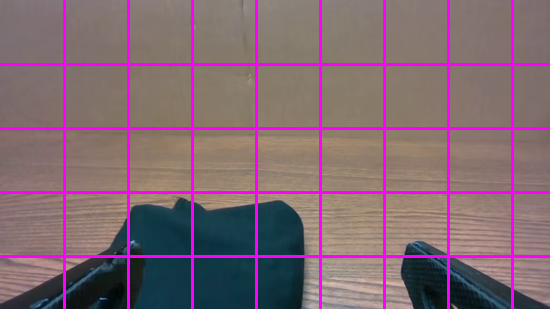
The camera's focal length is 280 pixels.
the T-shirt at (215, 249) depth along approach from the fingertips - 12.9 cm
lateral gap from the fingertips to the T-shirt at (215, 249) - Left: 5.5 cm
